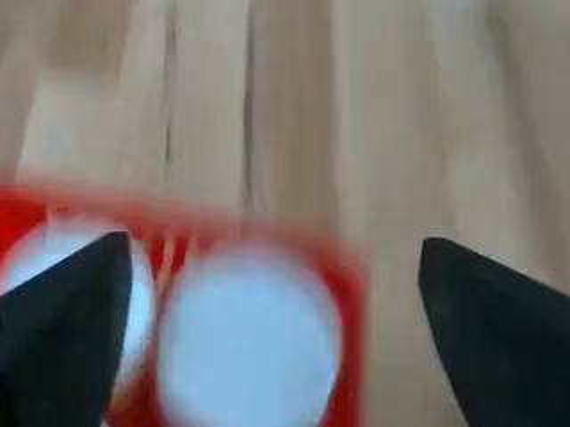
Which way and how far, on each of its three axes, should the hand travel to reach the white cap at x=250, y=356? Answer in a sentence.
The three-part move needed to put the fingertips on the white cap at x=250, y=356 is 0.6 centimeters to the left, 2.8 centimeters down and 1.0 centimeters forward.
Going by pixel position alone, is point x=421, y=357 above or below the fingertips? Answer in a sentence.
Point x=421, y=357 appears below the fingertips in the image.
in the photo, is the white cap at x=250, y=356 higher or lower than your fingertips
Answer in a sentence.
The white cap at x=250, y=356 is lower in the photo.
